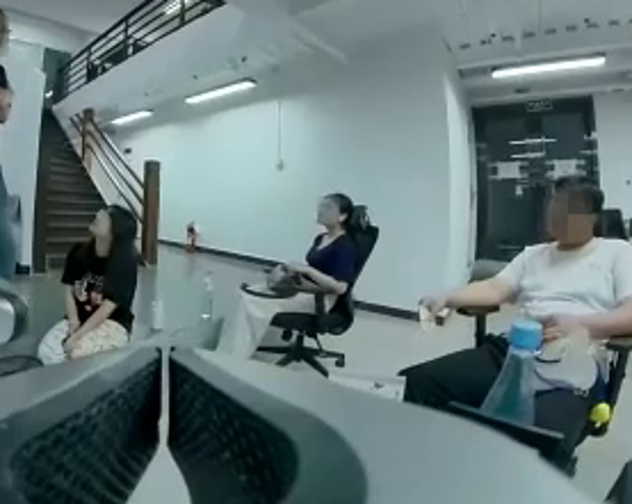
the point at (71, 302) z distance from camera	150 centimeters.
distance from camera to the point at (190, 160)	500 centimeters.
the point at (231, 181) or the point at (242, 60) farther away	The point at (231, 181).
which nearer the point at (185, 220) vs the point at (436, 94)	The point at (436, 94).
range the point at (185, 220) to the point at (231, 181)	111 centimeters.
depth at the point at (448, 197)	348 centimeters.
the point at (242, 60) → the point at (71, 302) length	362 centimeters.
